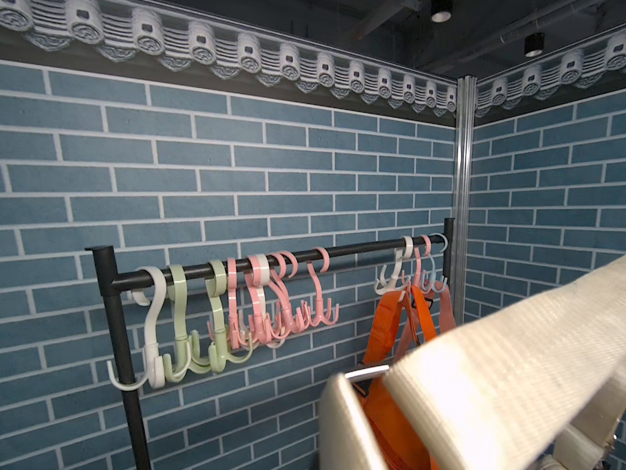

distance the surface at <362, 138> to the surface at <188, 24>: 390 mm
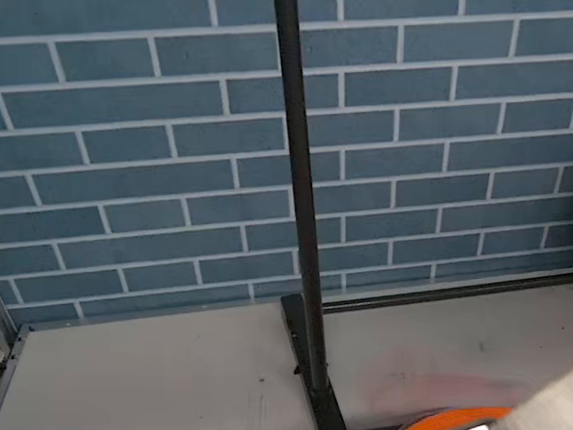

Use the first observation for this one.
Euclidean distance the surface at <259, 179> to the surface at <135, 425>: 423 mm
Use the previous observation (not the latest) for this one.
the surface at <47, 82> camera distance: 490 mm
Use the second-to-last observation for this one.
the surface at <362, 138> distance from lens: 768 mm
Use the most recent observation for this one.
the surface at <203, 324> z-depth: 668 mm
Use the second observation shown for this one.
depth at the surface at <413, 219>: 698 mm
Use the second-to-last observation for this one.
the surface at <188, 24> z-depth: 543 mm
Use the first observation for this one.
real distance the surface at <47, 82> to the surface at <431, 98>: 778 mm
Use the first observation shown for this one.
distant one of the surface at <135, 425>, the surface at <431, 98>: the surface at <431, 98>
